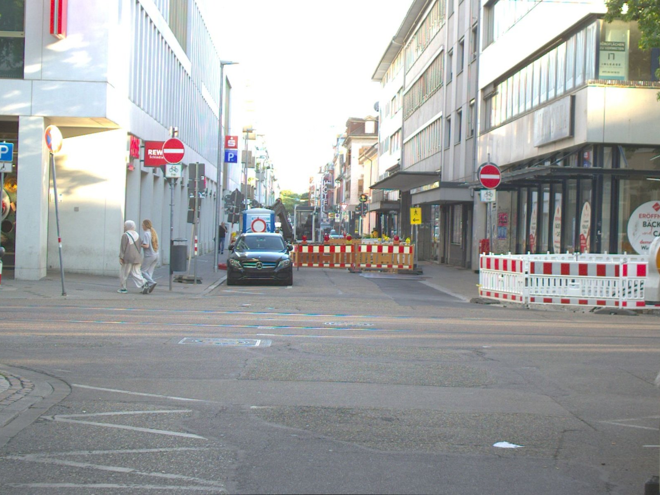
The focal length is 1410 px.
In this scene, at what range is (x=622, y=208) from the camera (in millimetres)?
33944

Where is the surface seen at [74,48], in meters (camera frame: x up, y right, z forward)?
(4.60, -5.94, 32.81)

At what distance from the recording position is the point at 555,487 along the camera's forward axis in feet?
28.6

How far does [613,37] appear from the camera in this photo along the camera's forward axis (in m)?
33.7

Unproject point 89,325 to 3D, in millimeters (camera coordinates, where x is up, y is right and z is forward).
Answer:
(-1162, -3626, 21272)

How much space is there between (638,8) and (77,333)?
15630 mm

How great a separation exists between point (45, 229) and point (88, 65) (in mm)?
3935

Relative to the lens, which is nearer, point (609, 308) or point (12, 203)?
point (609, 308)

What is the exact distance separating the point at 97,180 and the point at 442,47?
40934 millimetres

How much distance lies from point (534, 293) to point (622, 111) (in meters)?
5.90

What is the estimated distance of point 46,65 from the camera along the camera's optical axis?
32801mm

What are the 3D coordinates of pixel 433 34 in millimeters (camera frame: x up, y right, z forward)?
(11931, 5821, 79812)

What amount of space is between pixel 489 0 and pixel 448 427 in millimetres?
45380

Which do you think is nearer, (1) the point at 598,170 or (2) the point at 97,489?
(2) the point at 97,489

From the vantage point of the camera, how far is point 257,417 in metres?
11.4

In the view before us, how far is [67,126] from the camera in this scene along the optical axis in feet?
115

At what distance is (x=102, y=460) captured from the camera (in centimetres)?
922

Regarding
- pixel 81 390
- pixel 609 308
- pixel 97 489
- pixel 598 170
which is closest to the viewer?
pixel 97 489

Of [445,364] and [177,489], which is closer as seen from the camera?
[177,489]

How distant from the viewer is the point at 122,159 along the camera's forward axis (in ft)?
119

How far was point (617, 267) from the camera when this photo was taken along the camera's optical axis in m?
28.9

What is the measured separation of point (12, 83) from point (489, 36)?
27.9 meters

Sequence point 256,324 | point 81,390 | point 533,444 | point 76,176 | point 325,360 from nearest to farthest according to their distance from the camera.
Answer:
point 533,444
point 81,390
point 325,360
point 256,324
point 76,176
